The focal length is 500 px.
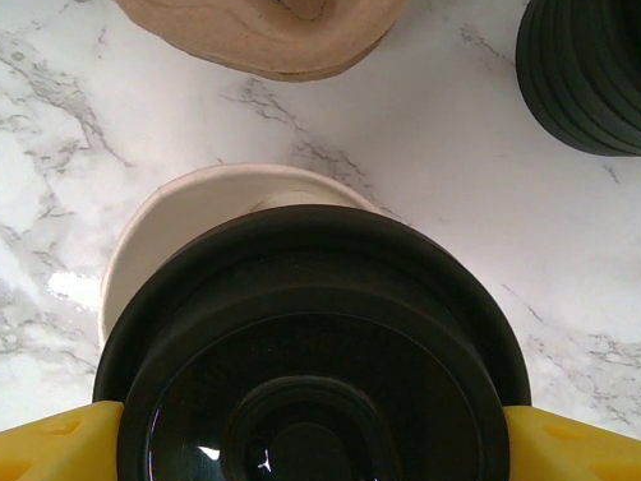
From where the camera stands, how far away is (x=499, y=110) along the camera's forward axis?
220 mm

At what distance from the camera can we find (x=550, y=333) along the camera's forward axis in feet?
0.771

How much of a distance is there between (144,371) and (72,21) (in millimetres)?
204

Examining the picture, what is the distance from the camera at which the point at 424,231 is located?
0.756 ft

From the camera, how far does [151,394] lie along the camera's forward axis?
0.082m

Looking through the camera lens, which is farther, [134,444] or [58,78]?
[58,78]

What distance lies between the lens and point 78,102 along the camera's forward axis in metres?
0.229

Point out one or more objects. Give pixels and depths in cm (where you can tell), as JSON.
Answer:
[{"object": "black lid", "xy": [309, 350], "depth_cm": 8.3}, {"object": "paper cup", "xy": [201, 214]}]

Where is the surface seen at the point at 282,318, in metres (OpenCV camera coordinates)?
(-0.006, 0.013, 0.082)

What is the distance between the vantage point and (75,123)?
23.0cm

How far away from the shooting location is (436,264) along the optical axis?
0.094 m

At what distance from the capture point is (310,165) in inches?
8.99

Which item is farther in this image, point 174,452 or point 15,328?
point 15,328

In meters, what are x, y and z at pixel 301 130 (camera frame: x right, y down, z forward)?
(-0.008, -0.049, 0.226)

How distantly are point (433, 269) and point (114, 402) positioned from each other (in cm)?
6.3

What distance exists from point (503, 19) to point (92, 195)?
20.1 cm

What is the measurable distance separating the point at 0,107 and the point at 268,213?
20.6 cm

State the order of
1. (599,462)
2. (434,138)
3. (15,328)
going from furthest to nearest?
(15,328) → (434,138) → (599,462)
